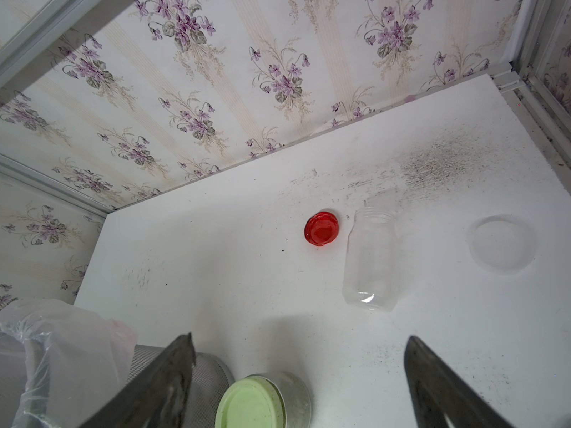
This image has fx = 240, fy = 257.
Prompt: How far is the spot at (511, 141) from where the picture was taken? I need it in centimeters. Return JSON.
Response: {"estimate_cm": 36.0}

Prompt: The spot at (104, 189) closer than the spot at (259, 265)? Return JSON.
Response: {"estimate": false}

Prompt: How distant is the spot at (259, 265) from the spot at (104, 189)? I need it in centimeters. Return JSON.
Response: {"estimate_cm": 64.1}

